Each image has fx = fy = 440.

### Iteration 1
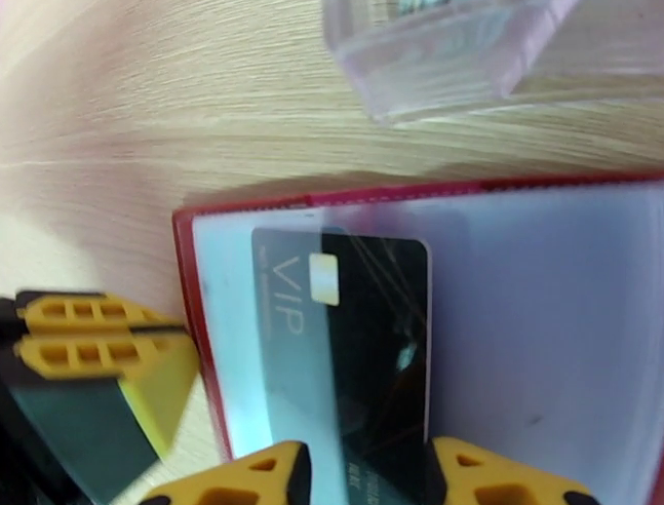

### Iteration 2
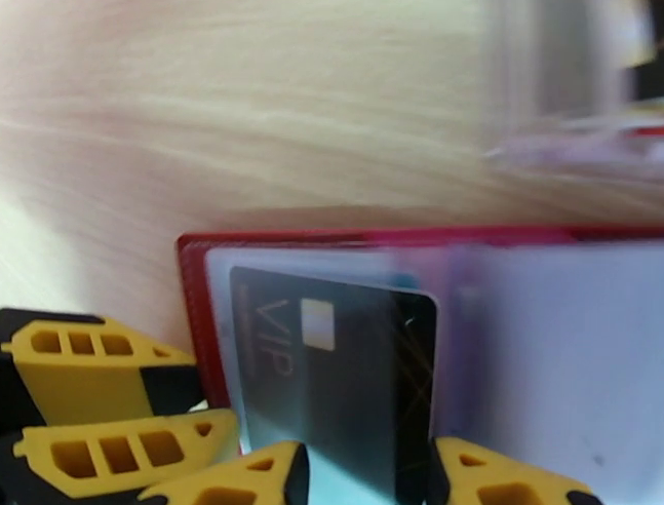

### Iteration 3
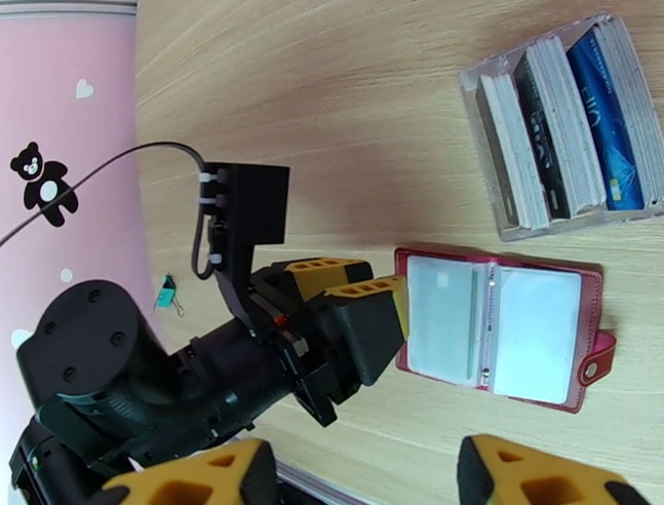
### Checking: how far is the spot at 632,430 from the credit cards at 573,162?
approximately 20.2 centimetres

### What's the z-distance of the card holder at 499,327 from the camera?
approximately 28.1 centimetres

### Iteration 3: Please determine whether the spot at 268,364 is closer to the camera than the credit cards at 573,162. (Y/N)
N

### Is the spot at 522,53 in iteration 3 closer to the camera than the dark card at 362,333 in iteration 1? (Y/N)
N

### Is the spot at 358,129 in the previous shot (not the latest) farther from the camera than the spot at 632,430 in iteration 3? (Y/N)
N

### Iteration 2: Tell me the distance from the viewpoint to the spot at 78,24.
approximately 13.9 centimetres

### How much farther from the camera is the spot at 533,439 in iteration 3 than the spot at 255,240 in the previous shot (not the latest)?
16.9 centimetres

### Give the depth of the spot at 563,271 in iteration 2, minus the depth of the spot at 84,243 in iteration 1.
-12.0 centimetres

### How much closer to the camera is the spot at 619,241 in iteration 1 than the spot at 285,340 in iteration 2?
3.1 centimetres

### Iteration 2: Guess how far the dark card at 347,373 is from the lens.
approximately 9.5 centimetres

